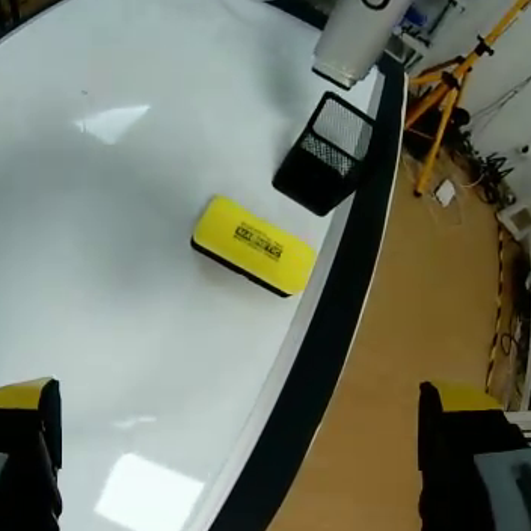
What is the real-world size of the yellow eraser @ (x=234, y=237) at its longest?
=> 11.1 cm
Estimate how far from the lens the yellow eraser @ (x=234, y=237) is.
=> 27.9 cm
